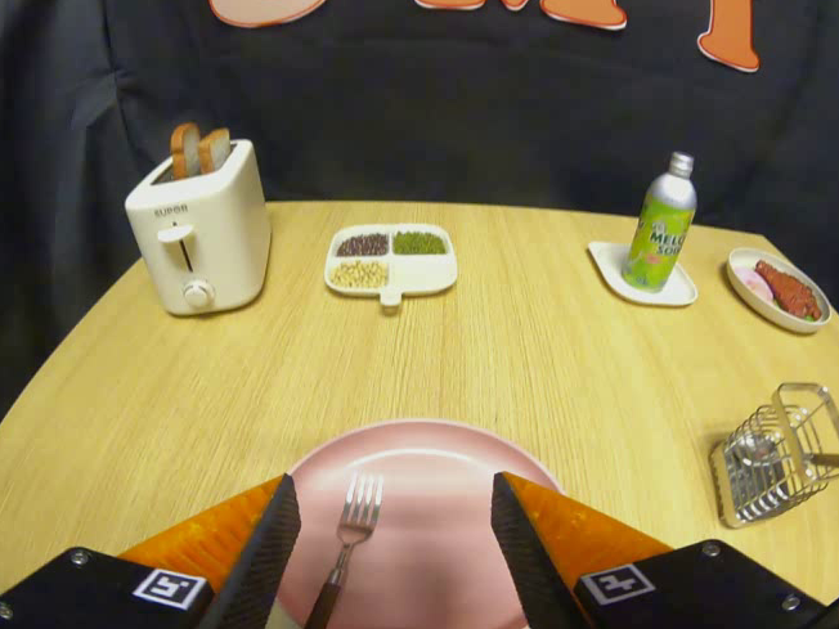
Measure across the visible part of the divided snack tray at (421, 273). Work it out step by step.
Real size ≈ 16.1 cm
Edges: (324, 264), (456, 264)
Size in the image = 456 - 324 = 132 px
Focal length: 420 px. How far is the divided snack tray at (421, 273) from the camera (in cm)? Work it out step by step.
Distance from the camera = focal length × real size / size in the image = 420 × 16.1 / 132 = 51.2 cm
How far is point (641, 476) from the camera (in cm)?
26.9
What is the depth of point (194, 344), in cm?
41.9
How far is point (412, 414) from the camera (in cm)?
34.3
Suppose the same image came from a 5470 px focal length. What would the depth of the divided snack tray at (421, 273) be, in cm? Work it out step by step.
Distance from the camera = focal length × real size / size in the image = 5470 × 16.1 / 132 = 667.2 cm
